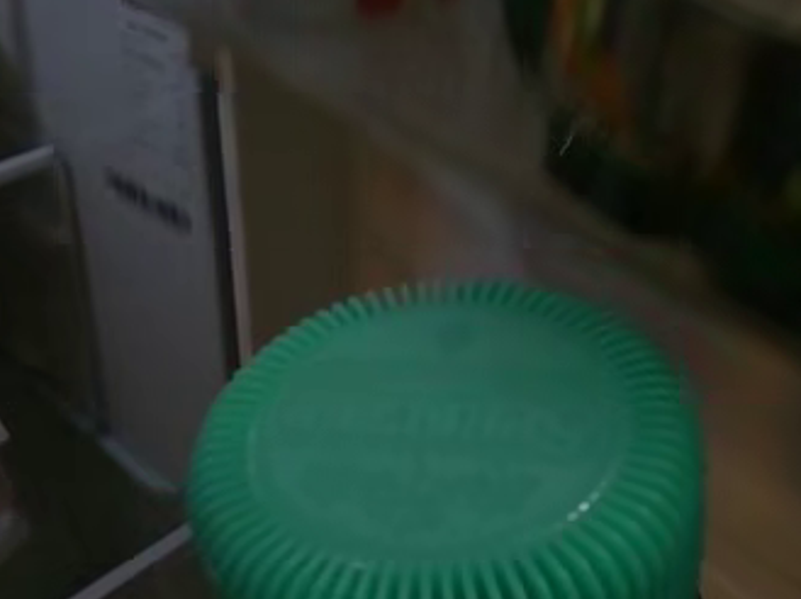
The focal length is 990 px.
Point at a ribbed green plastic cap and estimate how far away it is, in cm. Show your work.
Location: (446, 485)
Edge pixels: (195, 535), (699, 535)
Size in the image = 699 - 195 = 504 px
True size ~ 3.2 cm
Depth = focal length * true size / size in the image = 990 * 3.2 / 504 = 6.3 cm
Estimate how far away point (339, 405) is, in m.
0.067
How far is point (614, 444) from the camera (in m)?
0.062
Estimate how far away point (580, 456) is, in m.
0.061
